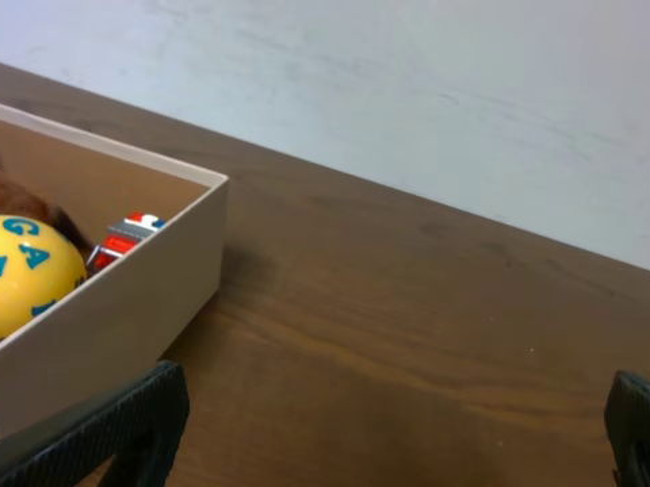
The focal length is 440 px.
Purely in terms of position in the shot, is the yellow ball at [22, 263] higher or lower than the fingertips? higher
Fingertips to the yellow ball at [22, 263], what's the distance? 19.2 centimeters
